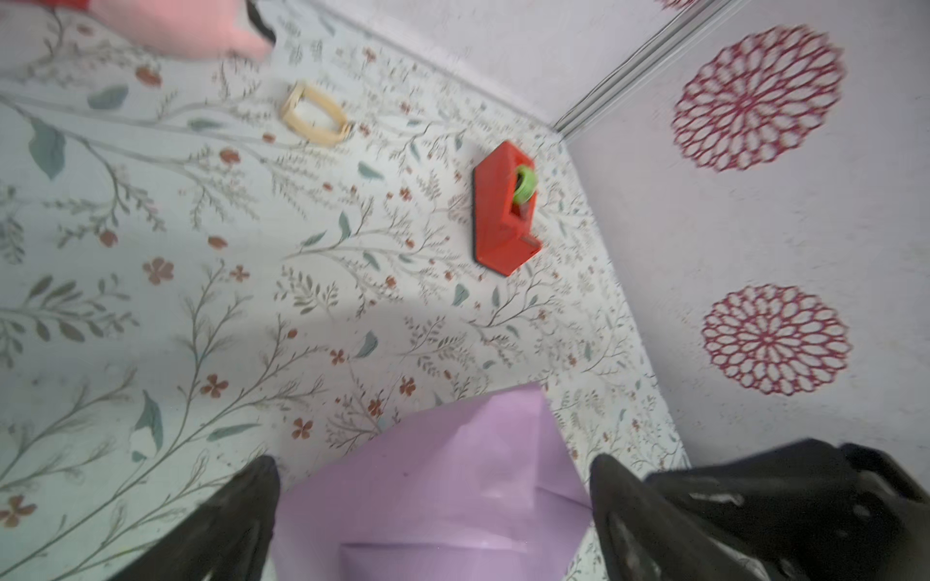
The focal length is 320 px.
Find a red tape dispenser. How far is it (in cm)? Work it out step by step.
Location: (505, 174)
Edges: (503, 142), (509, 274)
Size in the image = √((509 − 503)² + (274 − 142)²) = 132 px
Physical size ≈ 16.3 cm
Depth = focal length × physical size ÷ size in the image = 320 × 16.3 ÷ 132 = 39.5 cm
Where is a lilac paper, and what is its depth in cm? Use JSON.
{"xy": [457, 499], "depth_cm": 13.5}
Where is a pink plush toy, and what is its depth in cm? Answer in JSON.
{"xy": [192, 29], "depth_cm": 23.1}
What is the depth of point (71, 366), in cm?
17.5
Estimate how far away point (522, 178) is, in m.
0.410
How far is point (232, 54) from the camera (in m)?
0.301
